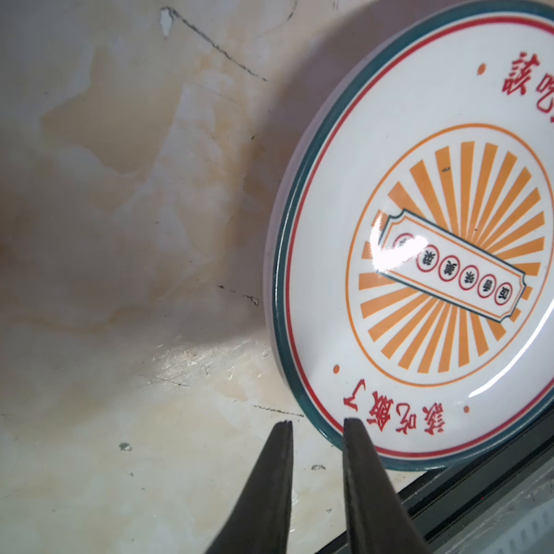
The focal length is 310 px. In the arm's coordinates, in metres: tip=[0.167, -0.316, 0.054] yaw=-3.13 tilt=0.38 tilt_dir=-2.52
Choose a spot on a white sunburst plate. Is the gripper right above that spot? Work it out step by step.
White sunburst plate: at (454, 225)
Going straight down, the gripper lands at: (293, 401)
Error right in the image ≈ 0.075 m
Error up in the image ≈ 0.055 m
Image right, in the arm's axes = (cos(yaw), sin(yaw)) = (cos(-3.13), sin(-3.13)) = (-1.000, -0.012)
Image up, in the arm's axes = (-sin(yaw), cos(yaw)) = (0.012, -1.000)
Move = error right × image right + error up × image up = 0.075 × (-1.000, -0.012) + 0.055 × (0.012, -1.000) = (-0.074, -0.056) m
Target = tip + move = (0.167, -0.316) + (-0.074, -0.056) = (0.093, -0.372) m
Length of the move = √((-0.074)² + (-0.056)²) = 0.093 m
Lined up (within 0.02 m)? 0.093 ≥ 0.02, so no
